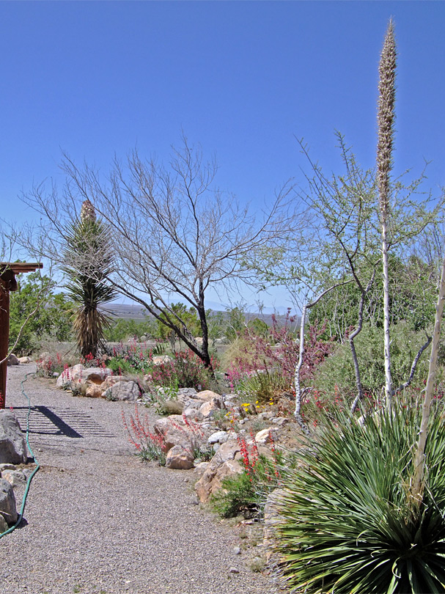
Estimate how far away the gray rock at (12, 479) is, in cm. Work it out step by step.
Opposite edges: (1, 476), (27, 476)
True size ~ 27.3 cm
Size in the image = 27 - 1 = 26 px
Focal length ~ 590 px
Depth = focal length * true size / size in the image = 590 * 27.3 / 26 = 619.5 cm
